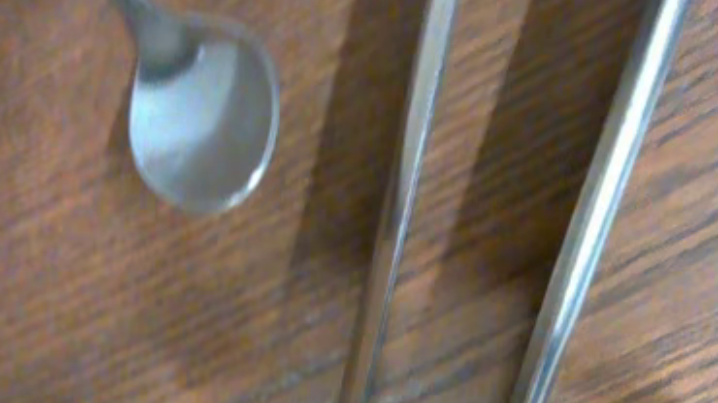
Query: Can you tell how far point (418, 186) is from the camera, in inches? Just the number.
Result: 4.2
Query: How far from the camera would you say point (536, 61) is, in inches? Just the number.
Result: 4.0
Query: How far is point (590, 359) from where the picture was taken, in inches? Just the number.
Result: 4.0
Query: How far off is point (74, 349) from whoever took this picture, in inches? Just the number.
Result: 4.8
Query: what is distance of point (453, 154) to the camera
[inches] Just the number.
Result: 4.2
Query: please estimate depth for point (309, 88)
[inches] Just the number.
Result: 4.4
